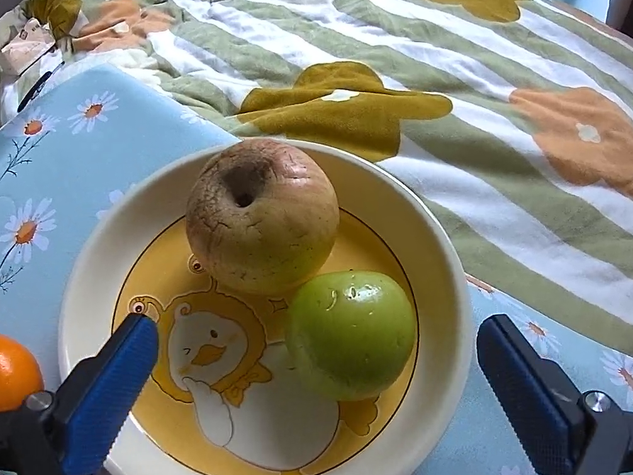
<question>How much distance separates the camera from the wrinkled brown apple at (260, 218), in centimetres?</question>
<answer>Its depth is about 15.4cm.</answer>
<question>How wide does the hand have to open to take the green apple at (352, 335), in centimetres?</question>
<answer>Looks like 5.3cm.</answer>
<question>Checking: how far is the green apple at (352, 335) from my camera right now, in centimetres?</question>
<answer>Roughly 13.8cm from the viewpoint.</answer>
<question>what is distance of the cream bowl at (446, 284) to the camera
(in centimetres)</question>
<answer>About 17.0cm.</answer>
